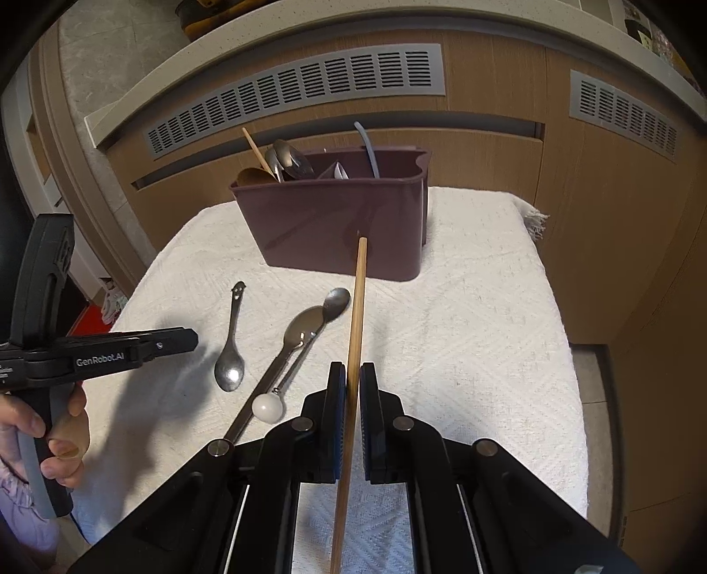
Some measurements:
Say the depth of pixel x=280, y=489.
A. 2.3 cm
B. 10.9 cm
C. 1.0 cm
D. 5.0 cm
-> D. 5.0 cm
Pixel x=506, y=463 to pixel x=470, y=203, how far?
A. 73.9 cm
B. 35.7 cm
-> B. 35.7 cm
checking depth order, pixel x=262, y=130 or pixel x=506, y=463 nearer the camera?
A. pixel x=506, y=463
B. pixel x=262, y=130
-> A. pixel x=506, y=463
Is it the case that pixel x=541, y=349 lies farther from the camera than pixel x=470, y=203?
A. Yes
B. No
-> B. No
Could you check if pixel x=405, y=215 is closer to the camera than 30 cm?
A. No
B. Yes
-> B. Yes
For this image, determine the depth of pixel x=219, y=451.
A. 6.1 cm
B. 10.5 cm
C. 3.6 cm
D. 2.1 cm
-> A. 6.1 cm
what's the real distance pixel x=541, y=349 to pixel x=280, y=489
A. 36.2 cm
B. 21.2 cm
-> B. 21.2 cm
